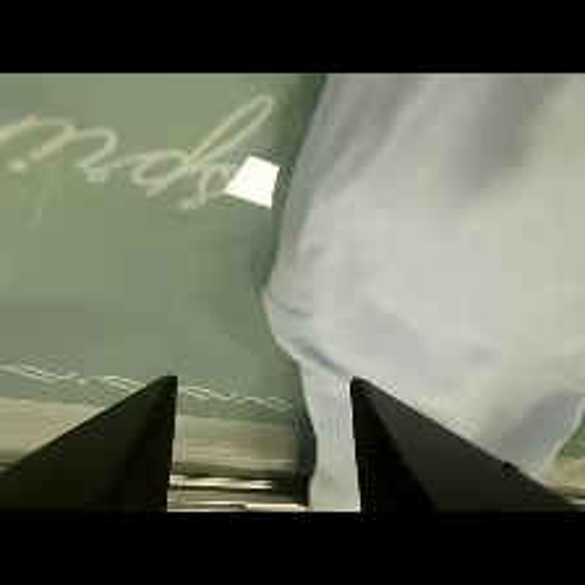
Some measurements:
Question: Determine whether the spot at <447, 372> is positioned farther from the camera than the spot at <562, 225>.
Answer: Yes

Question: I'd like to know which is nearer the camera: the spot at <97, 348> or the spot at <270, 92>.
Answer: spot at <270, 92>

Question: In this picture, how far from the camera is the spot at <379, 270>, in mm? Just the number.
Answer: 231

